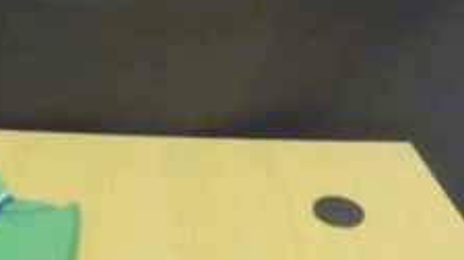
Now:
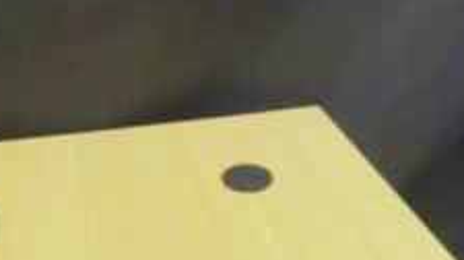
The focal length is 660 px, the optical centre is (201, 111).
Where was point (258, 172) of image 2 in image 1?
[350, 206]
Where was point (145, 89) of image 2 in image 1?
[244, 102]
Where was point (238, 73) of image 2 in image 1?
[339, 100]
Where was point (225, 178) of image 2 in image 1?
[316, 208]
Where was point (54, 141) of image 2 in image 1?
[143, 142]
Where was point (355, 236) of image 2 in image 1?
out of view
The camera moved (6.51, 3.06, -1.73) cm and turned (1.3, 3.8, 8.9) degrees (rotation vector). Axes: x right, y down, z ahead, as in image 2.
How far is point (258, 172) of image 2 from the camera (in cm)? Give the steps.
Match in image 1: (350, 206)
Lens distortion: too large to triangulate
Estimated depth ~ 70.0 cm
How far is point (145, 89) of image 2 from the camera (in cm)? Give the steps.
Match in image 1: (244, 102)
Lens distortion: small
Corrected for the turn = (244, 102) rotated by (-1.3, -3.8, -8.9) degrees = (200, 114)
Parallax in x = 200 - 145 = 55 px
Pixels from centre = 200 - 201 = -1 px
Depth = (focal length * move right - pixels from centre * move ahead) / parallax = (660 * 6.51 - (-1) * (-1.73)) / 55 = (4296.6 - 1.73) / 55 = 4294.87 / 55 = 78.1 cm
